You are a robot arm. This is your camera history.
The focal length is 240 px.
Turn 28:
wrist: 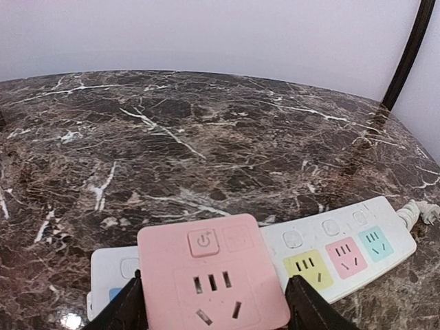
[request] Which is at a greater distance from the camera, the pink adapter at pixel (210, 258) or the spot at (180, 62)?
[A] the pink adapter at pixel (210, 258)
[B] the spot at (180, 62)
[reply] [B] the spot at (180, 62)
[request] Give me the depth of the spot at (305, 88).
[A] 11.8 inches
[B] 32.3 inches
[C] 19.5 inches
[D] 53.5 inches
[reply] [C] 19.5 inches
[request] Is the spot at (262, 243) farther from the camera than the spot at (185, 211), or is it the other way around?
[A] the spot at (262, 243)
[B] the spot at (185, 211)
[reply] [B] the spot at (185, 211)
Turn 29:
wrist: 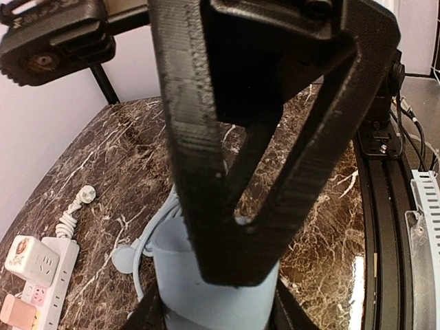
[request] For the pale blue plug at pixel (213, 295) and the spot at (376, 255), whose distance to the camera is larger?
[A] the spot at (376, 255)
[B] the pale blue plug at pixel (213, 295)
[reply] [A] the spot at (376, 255)
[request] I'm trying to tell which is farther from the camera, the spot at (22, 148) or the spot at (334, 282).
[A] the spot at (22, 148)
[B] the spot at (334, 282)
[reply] [A] the spot at (22, 148)
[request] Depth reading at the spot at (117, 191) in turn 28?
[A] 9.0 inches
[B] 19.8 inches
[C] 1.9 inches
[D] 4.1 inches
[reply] [A] 9.0 inches
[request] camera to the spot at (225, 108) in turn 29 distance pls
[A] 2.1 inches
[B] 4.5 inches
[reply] [B] 4.5 inches
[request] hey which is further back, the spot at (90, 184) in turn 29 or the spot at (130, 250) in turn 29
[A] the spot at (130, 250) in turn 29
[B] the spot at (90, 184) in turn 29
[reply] [B] the spot at (90, 184) in turn 29
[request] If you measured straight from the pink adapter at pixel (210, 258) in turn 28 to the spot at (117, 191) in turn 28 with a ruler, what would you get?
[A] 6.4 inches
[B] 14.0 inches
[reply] [A] 6.4 inches
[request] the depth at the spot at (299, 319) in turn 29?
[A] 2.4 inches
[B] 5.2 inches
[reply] [A] 2.4 inches
